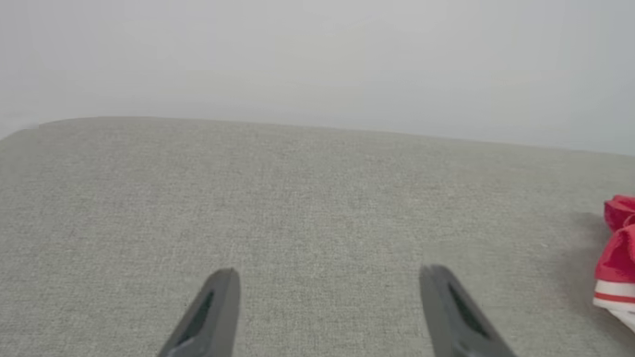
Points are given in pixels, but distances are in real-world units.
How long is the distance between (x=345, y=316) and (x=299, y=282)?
3.7 centimetres

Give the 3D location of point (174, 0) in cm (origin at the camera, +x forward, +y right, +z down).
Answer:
(53.0, -16.1, -20.0)

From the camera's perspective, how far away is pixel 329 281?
0.909 feet

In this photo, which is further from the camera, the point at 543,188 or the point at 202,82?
the point at 202,82

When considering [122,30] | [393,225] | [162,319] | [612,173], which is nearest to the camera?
[162,319]

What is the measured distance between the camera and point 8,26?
0.541 metres

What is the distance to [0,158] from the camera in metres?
0.399

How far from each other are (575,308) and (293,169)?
0.758 ft

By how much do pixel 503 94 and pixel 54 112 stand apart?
0.592 meters

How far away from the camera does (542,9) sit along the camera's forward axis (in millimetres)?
550

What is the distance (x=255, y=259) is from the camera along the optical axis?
290 millimetres

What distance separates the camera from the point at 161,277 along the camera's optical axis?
27.7cm

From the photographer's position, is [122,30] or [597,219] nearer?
[597,219]

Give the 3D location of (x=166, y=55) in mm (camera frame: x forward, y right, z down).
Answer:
(567, -183, -147)

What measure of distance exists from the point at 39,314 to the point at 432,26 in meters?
0.496

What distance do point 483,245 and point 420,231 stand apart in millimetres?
44

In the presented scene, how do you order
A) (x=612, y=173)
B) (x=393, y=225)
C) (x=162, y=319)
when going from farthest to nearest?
(x=612, y=173) → (x=393, y=225) → (x=162, y=319)

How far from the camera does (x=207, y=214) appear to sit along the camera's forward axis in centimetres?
32.8

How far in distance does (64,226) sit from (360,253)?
20.6cm

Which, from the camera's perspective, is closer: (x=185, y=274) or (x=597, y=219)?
(x=185, y=274)

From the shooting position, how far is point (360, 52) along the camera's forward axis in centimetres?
57.1

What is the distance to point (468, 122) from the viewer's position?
633 mm

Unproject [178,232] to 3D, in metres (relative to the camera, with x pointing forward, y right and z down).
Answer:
(0.310, -0.095, 0.038)
